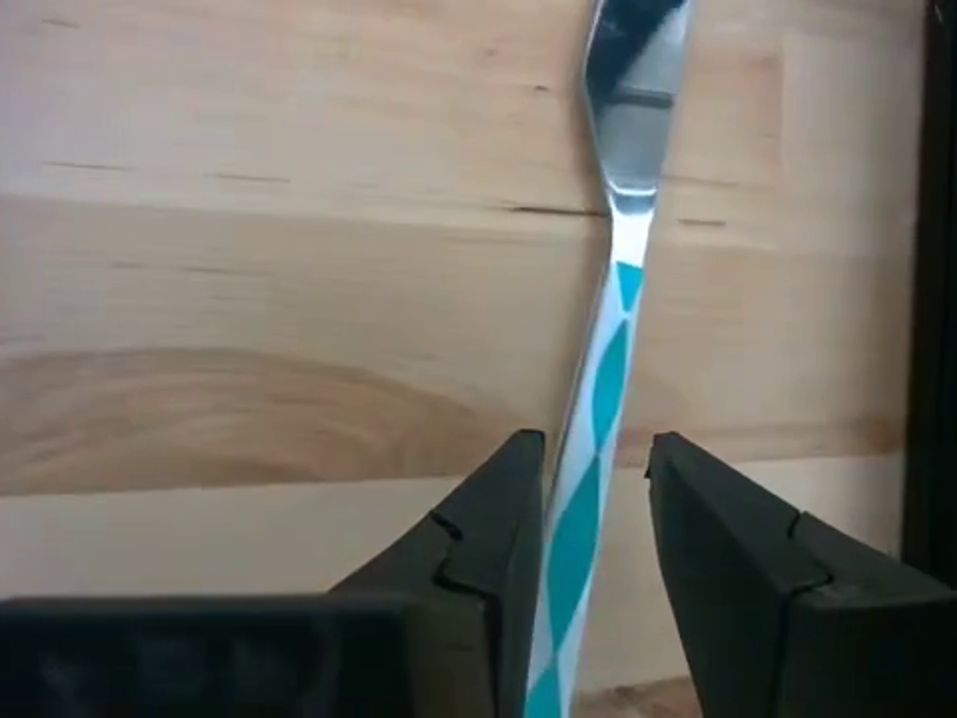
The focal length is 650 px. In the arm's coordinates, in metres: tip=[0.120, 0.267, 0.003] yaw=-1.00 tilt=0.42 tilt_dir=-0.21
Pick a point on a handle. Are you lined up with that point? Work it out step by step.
Handle: pixel (591, 449)
Spot straight below the gripper: (587, 452)
Offset right in the picture ≈ 0.001 m
Offset up in the picture ≈ 0.000 m
Picture right, in the arm's axes = (cos(yaw), sin(yaw)) = (cos(-1.00), sin(-1.00)) = (0.540, -0.841)
Picture up, in the arm's axes = (-sin(yaw), cos(yaw)) = (0.841, 0.540)
Move = offset right × picture right + offset up × picture up = 0.001 × (0.540, -0.841) + 0.000 × (0.841, 0.540) = (0.001, -0.001) m
New position = tip + move = (0.120, 0.267) + (0.001, -0.001) = (0.121, 0.266) m
Distance to move = √(0.001² + (-0.001)²) = 0.001 m
Lined up (within 0.02 m)? 0.001 < 0.02, so yes
